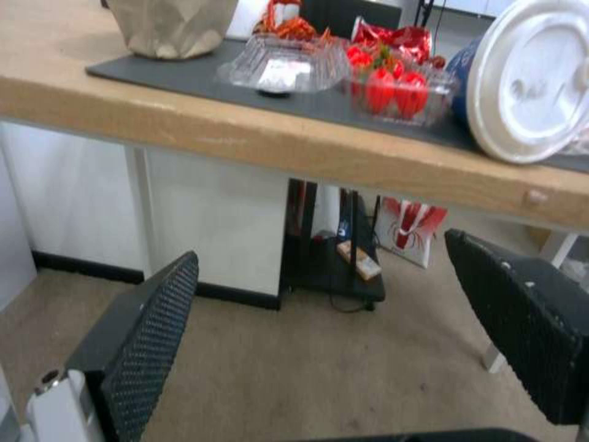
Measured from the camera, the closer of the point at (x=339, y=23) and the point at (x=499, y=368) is the point at (x=339, y=23).
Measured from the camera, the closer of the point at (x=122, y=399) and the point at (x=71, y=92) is the point at (x=122, y=399).
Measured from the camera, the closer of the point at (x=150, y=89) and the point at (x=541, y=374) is the point at (x=541, y=374).
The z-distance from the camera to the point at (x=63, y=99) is 20.5 cm.
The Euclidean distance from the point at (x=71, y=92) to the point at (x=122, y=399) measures 19.9 cm.
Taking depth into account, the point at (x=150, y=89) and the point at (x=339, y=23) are 53.7 cm apart.
